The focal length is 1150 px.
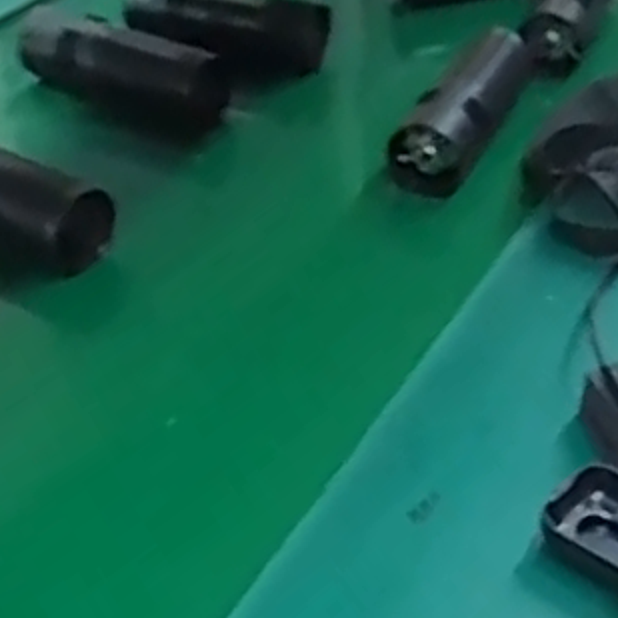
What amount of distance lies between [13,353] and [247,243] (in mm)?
178

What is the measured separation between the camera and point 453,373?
2.174 feet

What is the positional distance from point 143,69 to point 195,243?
15.9 cm

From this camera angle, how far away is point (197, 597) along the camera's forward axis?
76.3 cm

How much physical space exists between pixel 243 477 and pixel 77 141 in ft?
0.959

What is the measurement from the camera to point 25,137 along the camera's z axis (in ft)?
2.863

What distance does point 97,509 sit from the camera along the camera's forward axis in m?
0.785

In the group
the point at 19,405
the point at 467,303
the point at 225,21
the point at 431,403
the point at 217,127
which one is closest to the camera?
the point at 431,403

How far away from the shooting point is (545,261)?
0.750m

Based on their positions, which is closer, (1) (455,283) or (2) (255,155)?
(1) (455,283)

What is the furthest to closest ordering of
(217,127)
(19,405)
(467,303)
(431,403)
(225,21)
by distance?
(225,21)
(217,127)
(19,405)
(467,303)
(431,403)

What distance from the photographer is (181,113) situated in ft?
2.828

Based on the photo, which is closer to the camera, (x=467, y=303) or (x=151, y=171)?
(x=467, y=303)

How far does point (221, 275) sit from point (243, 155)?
0.129 meters

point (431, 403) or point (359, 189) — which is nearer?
point (431, 403)

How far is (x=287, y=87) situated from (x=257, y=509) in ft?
1.220

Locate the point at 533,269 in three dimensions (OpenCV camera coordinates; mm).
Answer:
(146, -26, 746)

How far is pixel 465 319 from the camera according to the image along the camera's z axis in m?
0.703

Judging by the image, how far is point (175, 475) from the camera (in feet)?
2.530

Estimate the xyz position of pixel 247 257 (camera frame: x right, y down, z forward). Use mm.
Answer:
(-44, -37, 815)

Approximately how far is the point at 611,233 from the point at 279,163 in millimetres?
271

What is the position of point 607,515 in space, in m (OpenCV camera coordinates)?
(0.147, 0.102, 0.559)

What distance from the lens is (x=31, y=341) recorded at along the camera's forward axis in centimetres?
79.7
